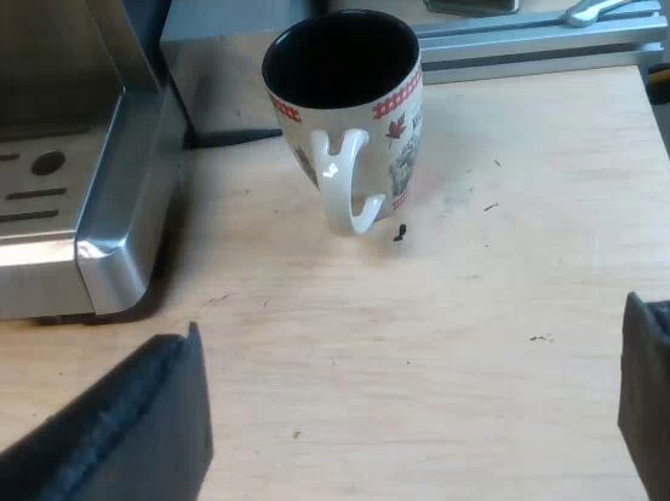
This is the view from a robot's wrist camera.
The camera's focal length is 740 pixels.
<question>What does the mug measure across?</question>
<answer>7.5 centimetres or so.</answer>
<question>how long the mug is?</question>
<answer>around 11.8 centimetres</answer>
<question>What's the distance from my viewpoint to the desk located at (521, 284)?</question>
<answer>40.3 centimetres or so.</answer>
